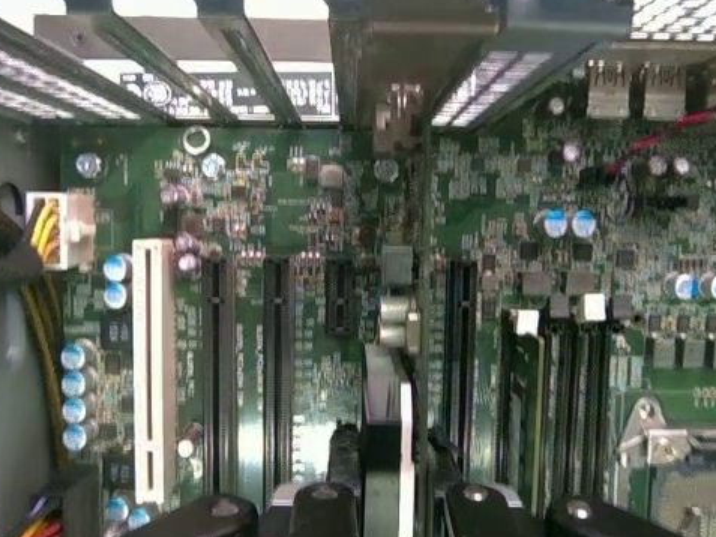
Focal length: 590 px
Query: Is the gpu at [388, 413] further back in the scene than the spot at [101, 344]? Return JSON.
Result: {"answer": false}
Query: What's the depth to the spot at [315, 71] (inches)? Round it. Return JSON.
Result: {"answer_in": 5}
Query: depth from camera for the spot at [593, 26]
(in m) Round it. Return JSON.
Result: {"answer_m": 0.09}
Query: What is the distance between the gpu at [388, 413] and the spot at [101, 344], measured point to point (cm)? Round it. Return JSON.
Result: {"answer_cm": 11}
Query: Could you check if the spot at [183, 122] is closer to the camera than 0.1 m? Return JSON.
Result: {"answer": false}
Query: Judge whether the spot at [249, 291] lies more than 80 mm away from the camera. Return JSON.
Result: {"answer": true}
